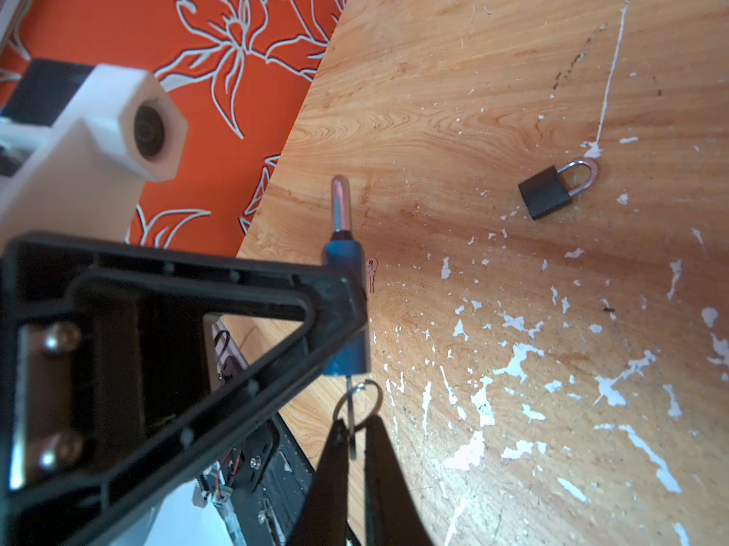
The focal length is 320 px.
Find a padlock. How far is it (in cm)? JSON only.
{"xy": [545, 194], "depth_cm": 24.4}
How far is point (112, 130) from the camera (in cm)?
10.9
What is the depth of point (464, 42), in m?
0.384
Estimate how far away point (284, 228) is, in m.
0.552
